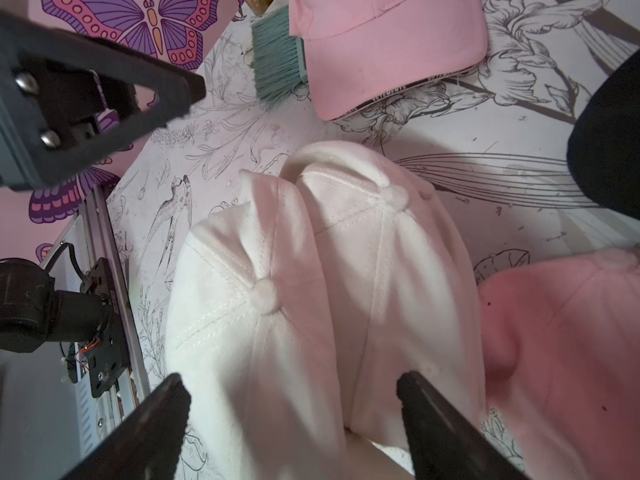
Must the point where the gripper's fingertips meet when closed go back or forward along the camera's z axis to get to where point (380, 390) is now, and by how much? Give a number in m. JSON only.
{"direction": "forward", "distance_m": 0.027}

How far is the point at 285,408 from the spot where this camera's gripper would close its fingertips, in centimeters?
0.9

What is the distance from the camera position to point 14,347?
0.279m

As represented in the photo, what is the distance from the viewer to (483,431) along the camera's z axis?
173 mm

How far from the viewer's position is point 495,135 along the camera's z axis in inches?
8.57

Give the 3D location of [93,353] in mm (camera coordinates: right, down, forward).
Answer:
(-323, 150, 352)

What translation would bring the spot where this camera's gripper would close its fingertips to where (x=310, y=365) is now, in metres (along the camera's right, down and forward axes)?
(0.006, -0.005, 0.006)

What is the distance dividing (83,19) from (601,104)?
644 mm

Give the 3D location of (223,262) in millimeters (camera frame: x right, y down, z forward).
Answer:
(-43, 9, 113)

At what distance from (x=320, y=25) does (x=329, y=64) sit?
1.94 inches

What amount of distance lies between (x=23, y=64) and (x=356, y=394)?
19.0 cm

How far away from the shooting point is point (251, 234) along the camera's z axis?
0.393ft

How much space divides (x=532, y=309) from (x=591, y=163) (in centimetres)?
8.3

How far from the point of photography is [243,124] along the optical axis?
362 millimetres

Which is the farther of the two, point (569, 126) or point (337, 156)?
point (569, 126)

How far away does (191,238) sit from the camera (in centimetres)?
12.1

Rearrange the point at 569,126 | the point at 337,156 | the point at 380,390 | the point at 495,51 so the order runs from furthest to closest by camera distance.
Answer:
the point at 495,51
the point at 569,126
the point at 337,156
the point at 380,390

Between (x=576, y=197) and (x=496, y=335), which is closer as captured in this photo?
(x=496, y=335)

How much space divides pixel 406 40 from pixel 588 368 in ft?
0.746

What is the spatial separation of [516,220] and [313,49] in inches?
9.77

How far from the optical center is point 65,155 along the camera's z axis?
0.112m

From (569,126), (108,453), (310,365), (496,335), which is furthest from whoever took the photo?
(569,126)

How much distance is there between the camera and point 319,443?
97mm

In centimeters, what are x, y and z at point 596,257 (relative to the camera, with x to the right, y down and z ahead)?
(14.7, 0.9, 16.3)

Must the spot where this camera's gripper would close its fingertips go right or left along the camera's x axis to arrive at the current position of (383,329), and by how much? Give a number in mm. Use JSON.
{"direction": "right", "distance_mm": 37}

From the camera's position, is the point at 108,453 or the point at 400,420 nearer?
the point at 108,453

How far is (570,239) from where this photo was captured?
0.597ft
